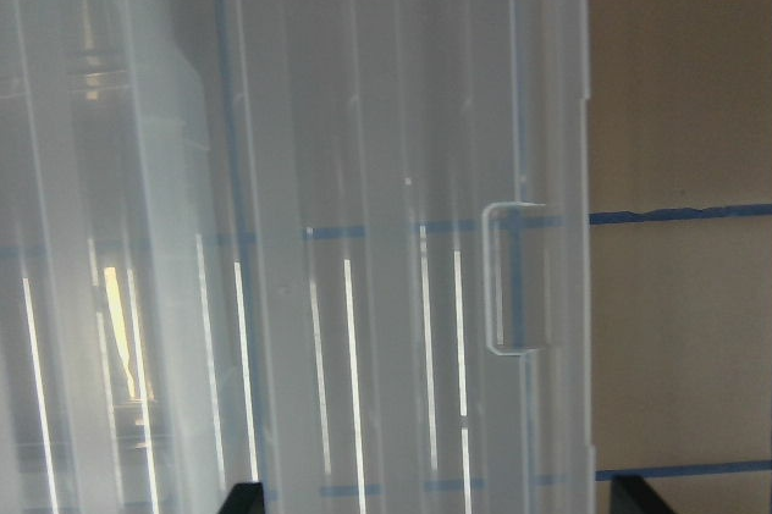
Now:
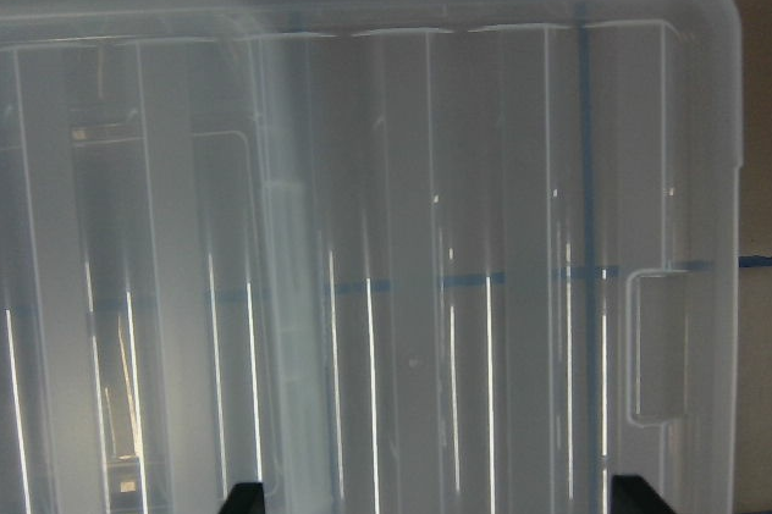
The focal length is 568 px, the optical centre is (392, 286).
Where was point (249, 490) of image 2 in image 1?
on the gripper
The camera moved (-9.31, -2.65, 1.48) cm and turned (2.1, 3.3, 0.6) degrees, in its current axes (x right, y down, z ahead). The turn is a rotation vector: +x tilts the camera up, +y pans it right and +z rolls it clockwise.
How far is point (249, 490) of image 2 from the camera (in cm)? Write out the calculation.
Match in image 1: it moves with the camera, so can't triangulate
Depth by eye: about 14.2 cm
